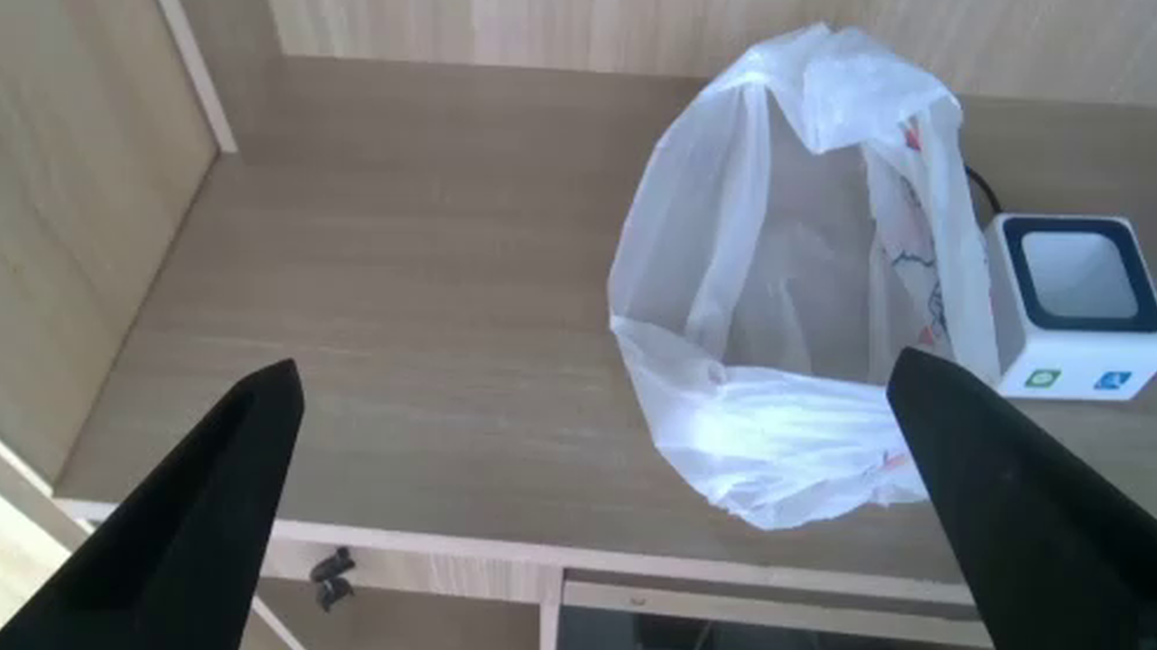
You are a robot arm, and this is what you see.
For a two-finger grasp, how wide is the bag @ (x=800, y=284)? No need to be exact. 23 cm
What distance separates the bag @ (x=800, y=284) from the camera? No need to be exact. 55 cm
